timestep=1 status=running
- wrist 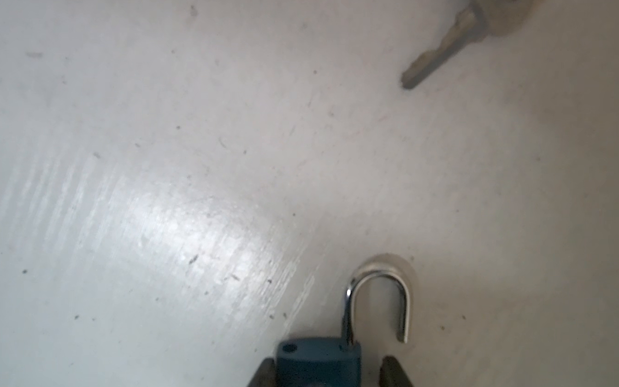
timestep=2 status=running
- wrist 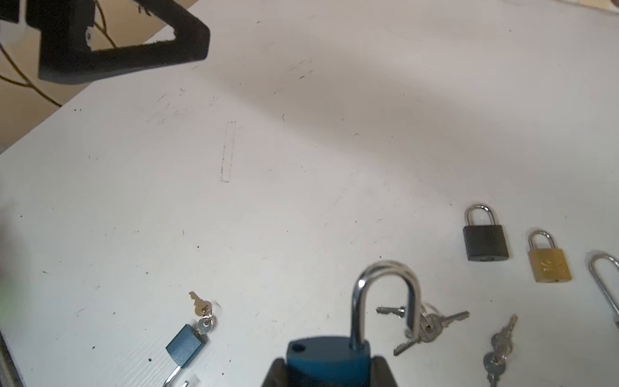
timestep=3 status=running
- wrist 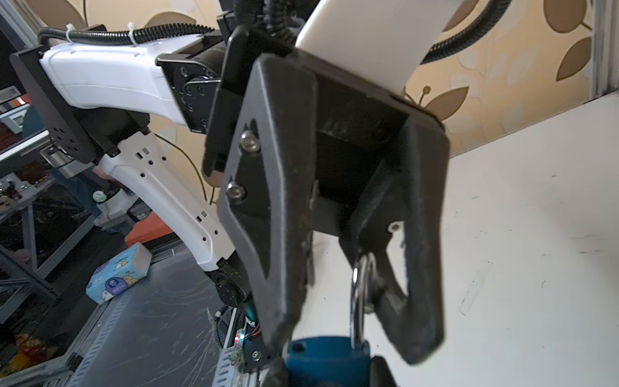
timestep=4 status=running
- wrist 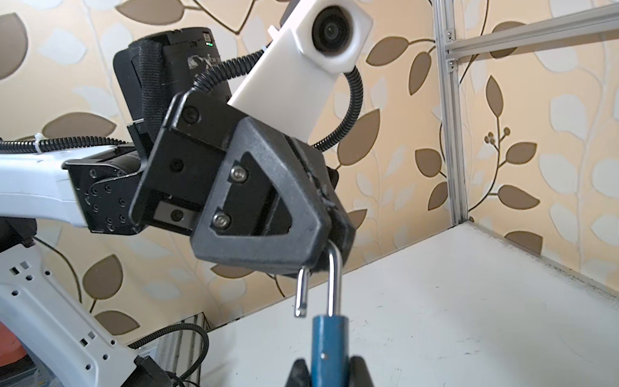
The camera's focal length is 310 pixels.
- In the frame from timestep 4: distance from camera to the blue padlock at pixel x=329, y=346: 8.0 cm
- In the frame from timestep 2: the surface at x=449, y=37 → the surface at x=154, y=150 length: 41.8 cm
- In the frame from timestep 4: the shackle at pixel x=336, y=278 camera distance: 9.3 cm
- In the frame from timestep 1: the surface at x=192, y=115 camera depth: 9.2 cm
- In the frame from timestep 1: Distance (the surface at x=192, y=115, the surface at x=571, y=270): 11.8 cm
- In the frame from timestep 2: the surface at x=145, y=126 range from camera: 45.5 cm
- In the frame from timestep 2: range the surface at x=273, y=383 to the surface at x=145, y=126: 45.6 cm
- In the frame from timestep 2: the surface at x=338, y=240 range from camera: 30.3 cm
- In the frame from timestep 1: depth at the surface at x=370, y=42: 8.5 cm
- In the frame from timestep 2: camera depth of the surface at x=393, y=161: 33.2 cm
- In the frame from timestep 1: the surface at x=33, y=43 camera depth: 9.5 cm
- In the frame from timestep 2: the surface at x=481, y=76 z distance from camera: 36.2 cm
